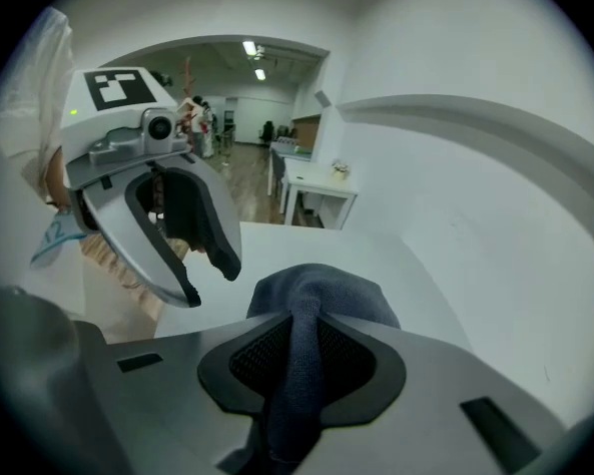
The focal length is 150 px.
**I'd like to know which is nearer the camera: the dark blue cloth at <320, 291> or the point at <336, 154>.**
dark blue cloth at <320, 291>

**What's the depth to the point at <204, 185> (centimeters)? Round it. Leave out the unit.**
10

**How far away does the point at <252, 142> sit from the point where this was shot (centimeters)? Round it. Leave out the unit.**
548

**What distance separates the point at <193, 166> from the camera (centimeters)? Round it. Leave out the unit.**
10

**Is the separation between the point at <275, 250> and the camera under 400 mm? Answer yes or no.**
No

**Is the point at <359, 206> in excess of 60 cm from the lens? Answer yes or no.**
Yes

